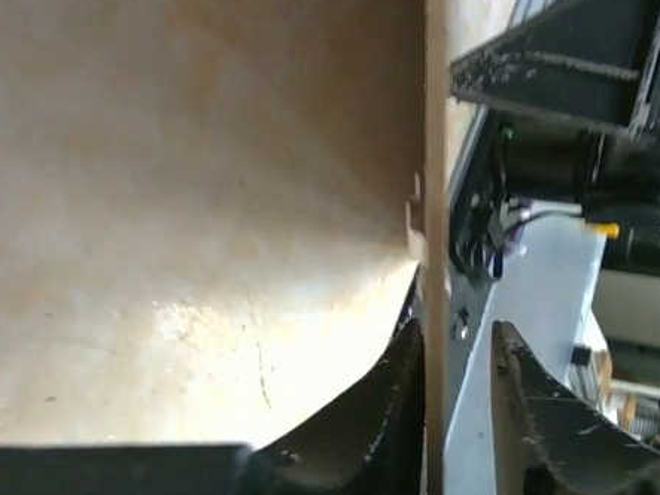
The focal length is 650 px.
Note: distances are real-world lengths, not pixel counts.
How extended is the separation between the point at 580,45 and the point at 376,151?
0.114 metres

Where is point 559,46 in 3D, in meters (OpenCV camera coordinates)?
(0.092, -0.081, 0.248)

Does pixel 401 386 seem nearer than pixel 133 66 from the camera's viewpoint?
Yes

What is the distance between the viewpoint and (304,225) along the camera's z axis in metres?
0.279

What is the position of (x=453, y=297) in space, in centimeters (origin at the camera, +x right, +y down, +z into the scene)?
(8.2, 3.3, 42.1)

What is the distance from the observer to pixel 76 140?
18.5cm

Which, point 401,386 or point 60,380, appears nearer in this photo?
point 401,386

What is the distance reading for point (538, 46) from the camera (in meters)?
0.250

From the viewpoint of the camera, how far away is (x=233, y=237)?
0.243m

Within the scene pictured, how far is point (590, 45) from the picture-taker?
244mm

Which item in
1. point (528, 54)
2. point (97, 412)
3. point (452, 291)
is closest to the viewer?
point (97, 412)

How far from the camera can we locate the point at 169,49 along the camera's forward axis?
8.12 inches

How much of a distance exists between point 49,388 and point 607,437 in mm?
157

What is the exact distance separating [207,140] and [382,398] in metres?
0.148

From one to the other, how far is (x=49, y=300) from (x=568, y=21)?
205mm

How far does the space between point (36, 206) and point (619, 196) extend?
32.1 centimetres

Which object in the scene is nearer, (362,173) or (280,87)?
(280,87)

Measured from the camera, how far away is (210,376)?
0.243 metres

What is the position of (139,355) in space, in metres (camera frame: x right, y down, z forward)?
(-0.057, 0.034, 0.214)

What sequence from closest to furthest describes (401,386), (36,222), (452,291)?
(401,386) < (36,222) < (452,291)

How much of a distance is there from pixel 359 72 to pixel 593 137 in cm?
18.6

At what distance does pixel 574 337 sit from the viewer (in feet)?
2.873

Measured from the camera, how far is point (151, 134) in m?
0.205
